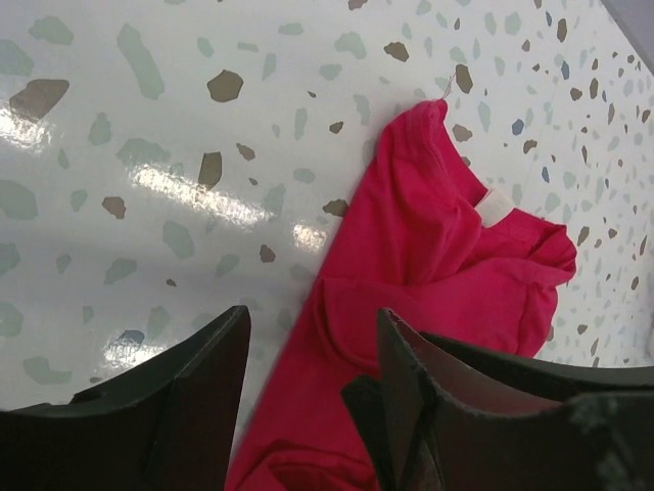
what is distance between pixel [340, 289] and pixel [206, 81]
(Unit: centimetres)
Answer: roughly 13.3 cm
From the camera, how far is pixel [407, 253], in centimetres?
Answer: roughly 25.8 cm
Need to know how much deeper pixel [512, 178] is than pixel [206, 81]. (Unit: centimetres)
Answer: roughly 13.0 cm
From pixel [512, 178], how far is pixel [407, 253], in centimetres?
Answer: roughly 13.3 cm
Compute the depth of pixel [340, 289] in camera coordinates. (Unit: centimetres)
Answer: roughly 23.8 cm
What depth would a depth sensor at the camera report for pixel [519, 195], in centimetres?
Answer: roughly 33.2 cm
